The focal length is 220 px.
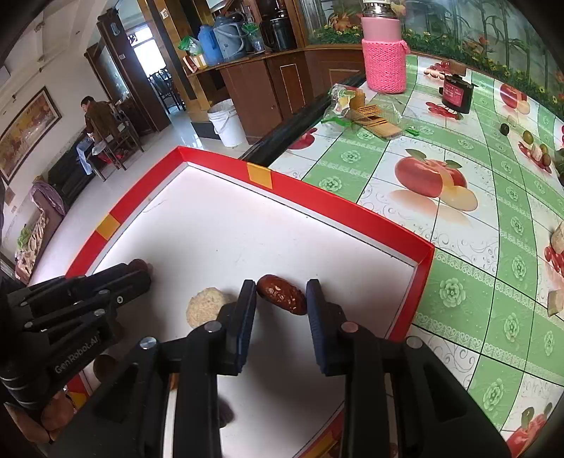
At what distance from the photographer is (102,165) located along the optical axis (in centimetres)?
261.7

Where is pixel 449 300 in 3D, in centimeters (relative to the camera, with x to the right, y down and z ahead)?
(11.1, 4.4, 10.5)

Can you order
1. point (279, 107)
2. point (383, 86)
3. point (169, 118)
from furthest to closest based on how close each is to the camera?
point (169, 118), point (279, 107), point (383, 86)

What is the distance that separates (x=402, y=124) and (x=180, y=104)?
4.184 m

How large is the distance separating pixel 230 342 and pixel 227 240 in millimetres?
99

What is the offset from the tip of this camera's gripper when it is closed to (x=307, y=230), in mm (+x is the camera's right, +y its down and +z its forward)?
(19, -38, 22)

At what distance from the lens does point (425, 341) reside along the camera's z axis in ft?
0.315

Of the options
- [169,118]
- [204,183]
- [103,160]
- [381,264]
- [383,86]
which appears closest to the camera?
[381,264]

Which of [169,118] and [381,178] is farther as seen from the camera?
[169,118]

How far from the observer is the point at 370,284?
0.121 m

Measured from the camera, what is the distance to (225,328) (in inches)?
2.98

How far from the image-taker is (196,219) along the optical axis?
0.179 m

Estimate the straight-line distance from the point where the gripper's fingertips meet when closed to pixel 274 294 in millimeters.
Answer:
13

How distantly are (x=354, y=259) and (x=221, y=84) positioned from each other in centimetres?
207.6

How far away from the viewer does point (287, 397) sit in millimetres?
93

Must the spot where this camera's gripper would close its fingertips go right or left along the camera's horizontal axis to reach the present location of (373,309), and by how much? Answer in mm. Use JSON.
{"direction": "right", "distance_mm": 53}

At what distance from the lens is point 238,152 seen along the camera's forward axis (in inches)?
65.82

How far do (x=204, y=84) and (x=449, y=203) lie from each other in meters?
2.011

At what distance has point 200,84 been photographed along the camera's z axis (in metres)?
1.454

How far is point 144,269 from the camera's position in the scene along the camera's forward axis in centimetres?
14.8

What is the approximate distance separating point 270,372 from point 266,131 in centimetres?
161.5

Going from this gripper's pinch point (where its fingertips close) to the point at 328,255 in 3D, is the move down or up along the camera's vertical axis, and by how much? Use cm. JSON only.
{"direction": "up", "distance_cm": 2.2}

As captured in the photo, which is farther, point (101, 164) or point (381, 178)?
point (101, 164)

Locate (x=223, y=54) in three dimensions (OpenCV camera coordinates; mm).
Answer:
(-368, -1168, 1035)

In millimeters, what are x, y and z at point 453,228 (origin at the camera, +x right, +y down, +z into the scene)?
(137, -3, 131)

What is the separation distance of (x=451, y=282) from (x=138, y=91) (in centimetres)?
374.1

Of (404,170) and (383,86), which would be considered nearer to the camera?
(404,170)
